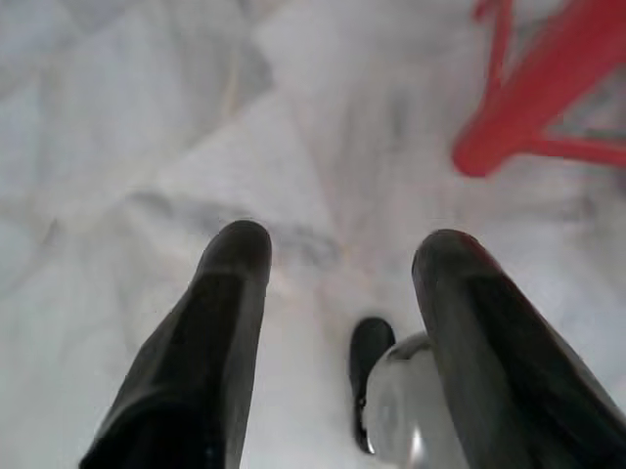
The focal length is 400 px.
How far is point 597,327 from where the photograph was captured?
606 mm

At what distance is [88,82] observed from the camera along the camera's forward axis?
80.2 cm

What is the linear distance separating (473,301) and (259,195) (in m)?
0.637

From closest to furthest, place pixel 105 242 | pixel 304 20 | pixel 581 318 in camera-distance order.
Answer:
pixel 581 318, pixel 105 242, pixel 304 20

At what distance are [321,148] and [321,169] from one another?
0.041m

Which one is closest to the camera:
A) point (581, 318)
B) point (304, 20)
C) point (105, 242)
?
point (581, 318)

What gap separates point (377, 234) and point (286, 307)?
191 millimetres

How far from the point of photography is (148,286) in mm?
684

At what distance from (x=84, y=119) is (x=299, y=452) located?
734 millimetres

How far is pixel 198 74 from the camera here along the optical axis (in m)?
0.774

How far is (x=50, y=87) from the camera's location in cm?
80.9

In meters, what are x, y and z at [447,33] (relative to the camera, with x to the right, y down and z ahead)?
(0.264, -0.406, 0.792)

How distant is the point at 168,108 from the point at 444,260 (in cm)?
79.1

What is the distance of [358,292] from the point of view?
2.116ft

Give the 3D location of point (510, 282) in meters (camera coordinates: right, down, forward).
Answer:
(0.037, 0.009, 0.075)

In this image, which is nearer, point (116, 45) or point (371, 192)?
point (371, 192)

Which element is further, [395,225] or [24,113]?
[24,113]

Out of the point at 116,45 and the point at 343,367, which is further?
the point at 116,45

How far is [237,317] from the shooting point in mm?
68

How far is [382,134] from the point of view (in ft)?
2.317

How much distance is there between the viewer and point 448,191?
66.7 centimetres

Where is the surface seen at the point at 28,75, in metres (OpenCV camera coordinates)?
(-0.589, -0.331, 0.817)

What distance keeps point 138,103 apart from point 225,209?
30.2 cm
